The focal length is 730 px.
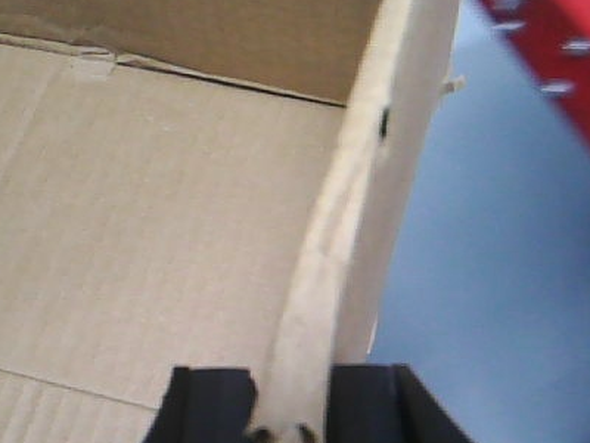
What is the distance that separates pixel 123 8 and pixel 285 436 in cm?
25.9

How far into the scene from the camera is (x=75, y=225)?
307mm

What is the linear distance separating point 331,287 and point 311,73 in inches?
8.72

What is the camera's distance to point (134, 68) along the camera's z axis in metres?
0.342

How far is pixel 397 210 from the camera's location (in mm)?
210

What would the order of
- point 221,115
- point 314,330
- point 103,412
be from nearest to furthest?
point 314,330 → point 103,412 → point 221,115

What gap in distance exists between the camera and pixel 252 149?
12.71 inches

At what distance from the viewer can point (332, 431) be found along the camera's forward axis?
0.303 ft

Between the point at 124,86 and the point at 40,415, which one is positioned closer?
the point at 40,415

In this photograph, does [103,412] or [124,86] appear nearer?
[103,412]

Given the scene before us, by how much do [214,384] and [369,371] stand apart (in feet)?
0.072

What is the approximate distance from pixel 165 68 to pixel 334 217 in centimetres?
24.6

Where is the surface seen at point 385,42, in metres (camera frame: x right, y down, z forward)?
(0.015, -0.030, 0.123)

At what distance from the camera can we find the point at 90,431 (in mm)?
268

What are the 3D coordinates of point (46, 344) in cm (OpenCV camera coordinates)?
(-9.6, 4.8, 28.1)

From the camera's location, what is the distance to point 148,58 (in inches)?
13.32

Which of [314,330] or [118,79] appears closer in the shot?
[314,330]

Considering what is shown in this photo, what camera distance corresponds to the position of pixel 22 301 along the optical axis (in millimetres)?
290

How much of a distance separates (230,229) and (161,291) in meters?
0.040

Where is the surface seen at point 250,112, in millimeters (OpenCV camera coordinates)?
(-20, -49, 328)

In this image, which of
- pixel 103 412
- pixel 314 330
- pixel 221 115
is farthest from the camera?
pixel 221 115

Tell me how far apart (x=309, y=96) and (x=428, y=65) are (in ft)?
0.454

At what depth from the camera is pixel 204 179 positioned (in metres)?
0.316
